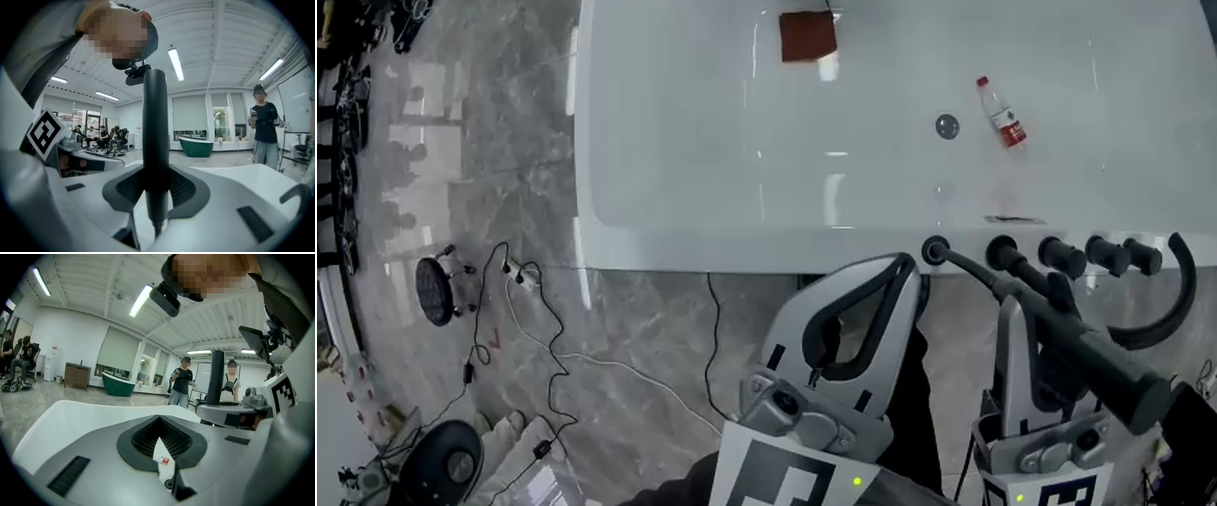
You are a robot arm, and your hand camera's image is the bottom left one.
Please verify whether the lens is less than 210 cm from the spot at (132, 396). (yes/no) No
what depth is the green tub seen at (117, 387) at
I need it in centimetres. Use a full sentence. From the lens, the green tub seen at (117, 387) is about 220.1 cm away.
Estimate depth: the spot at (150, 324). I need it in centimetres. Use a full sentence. The estimated depth of the spot at (150, 324) from the camera is 238.4 cm.
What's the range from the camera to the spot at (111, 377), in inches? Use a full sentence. The distance from the camera to the spot at (111, 377) is 80.0 in.
